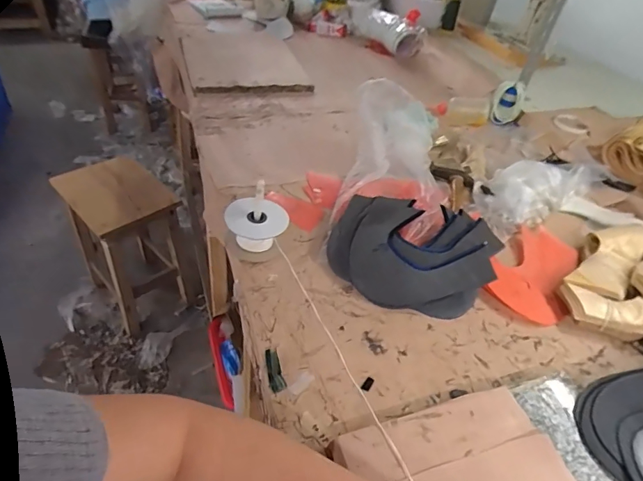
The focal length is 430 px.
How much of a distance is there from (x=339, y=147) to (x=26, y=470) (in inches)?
30.31

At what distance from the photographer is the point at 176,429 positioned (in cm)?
35.8

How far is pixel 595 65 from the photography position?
1.318 m

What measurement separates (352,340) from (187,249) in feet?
3.307

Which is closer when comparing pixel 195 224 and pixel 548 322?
pixel 548 322

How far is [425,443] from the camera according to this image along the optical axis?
0.439m

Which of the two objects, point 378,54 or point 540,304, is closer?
point 540,304

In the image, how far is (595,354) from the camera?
0.571 meters

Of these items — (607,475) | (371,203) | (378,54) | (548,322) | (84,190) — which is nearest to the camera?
(607,475)

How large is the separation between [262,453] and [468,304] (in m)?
0.364

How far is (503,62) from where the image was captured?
1212mm

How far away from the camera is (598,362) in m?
0.562

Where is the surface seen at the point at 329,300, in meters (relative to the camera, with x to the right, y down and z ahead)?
(0.011, 0.084, 0.597)

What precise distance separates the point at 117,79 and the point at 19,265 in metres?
1.222

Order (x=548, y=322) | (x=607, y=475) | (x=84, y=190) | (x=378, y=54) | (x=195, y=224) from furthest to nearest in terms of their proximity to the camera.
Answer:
(x=195, y=224), (x=378, y=54), (x=84, y=190), (x=548, y=322), (x=607, y=475)

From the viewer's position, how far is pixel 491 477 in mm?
422

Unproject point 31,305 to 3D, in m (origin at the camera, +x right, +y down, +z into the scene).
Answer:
(-0.939, 0.211, 1.392)

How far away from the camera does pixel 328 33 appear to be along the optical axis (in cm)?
139.0

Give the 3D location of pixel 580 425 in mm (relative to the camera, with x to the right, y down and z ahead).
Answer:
(284, 204, 472)

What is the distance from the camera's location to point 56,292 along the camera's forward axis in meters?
1.426

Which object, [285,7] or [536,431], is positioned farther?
[285,7]

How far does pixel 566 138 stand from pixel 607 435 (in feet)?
2.327

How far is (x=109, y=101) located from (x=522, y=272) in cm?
227.3
